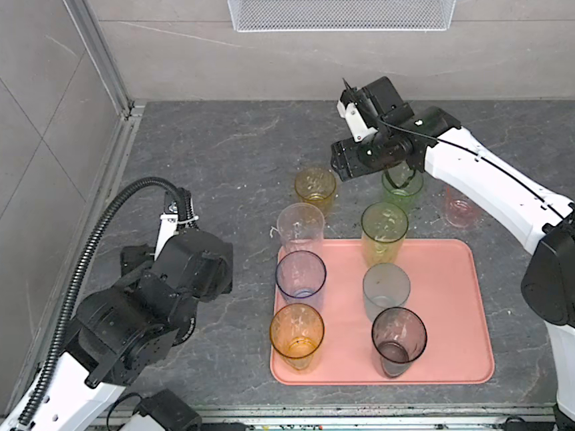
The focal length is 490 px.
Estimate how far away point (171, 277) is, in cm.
49.7
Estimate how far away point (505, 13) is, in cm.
108.1
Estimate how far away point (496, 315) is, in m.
0.891
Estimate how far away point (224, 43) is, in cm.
113.7
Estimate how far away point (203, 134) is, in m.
1.174
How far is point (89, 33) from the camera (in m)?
1.072
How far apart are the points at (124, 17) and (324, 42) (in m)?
0.449
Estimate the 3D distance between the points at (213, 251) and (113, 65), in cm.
82.4
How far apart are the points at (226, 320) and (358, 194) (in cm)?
37.1
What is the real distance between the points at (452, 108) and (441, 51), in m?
0.152
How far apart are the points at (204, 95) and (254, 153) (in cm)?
24.7
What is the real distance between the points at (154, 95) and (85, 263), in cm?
87.5
